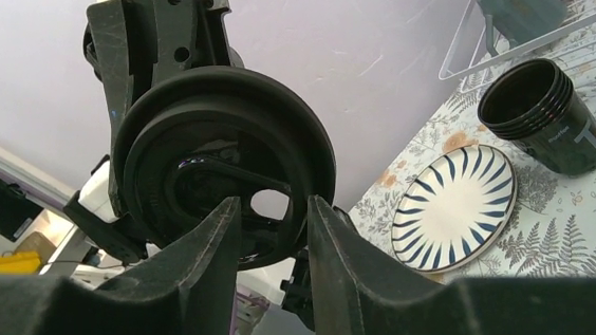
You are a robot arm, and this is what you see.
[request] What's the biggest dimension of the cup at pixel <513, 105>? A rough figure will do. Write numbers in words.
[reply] fourteen centimetres
